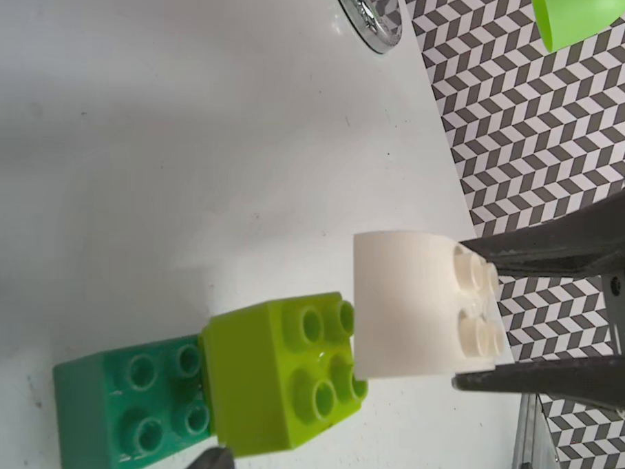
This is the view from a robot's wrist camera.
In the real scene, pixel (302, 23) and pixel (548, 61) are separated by 42.9 centimetres, point to point.
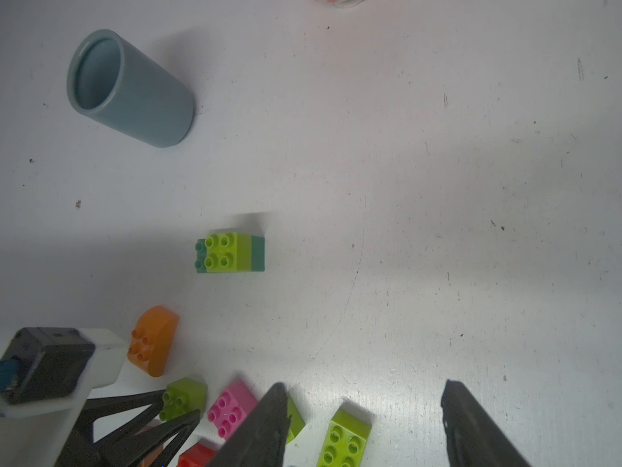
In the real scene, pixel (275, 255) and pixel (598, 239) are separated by 25.1 centimetres, point to point.
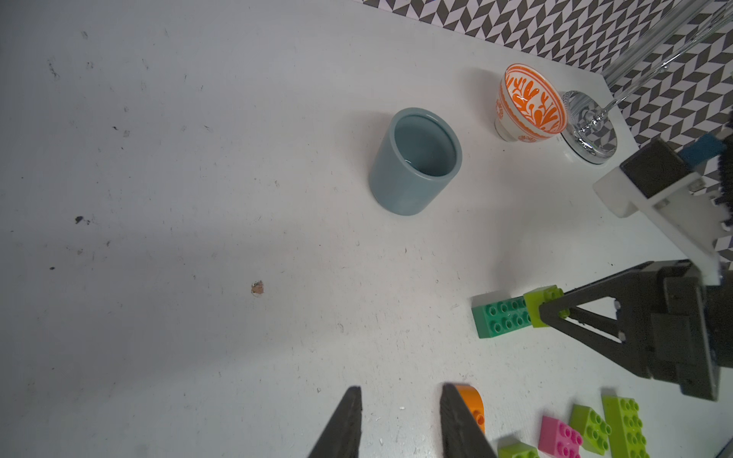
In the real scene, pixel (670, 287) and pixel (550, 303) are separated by 8.9 centimetres, point to point.
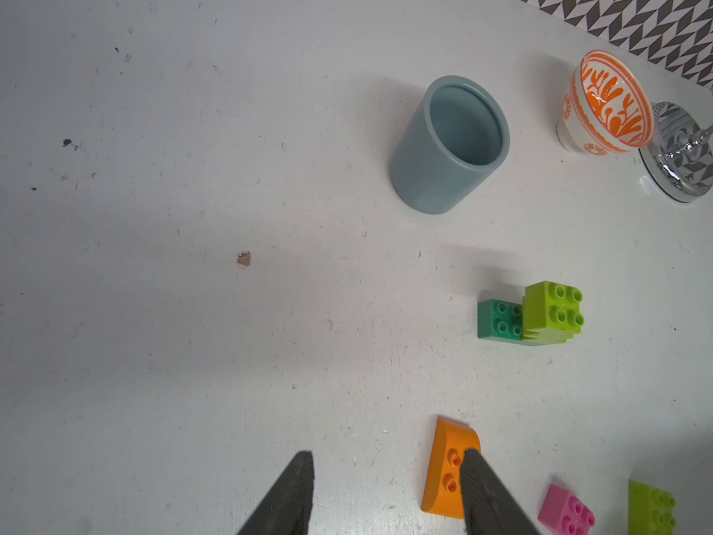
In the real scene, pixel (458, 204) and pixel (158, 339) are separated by 27.5 centimetres, point to point.
